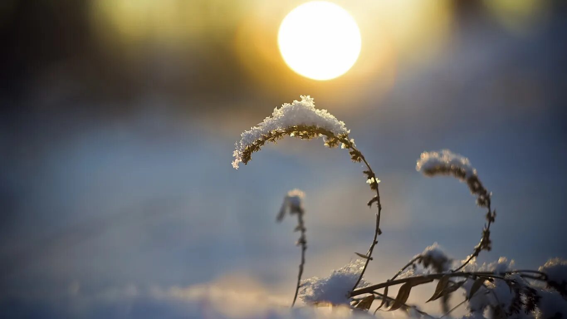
Give the depth of the dried plant stem at (441,275) relative to the camera. Report lengths in cm.
about 26.0 cm

What's the range from the camera to point (453,168) (cm)?
about 26.7 cm

In this photo, does point (556,268) lie less than 50 cm from the point the shot was taken from? Answer yes or no.
yes

Q: distance between the dried plant stem at (441,275) and point (556,268) (cm)?
about 7.6 cm

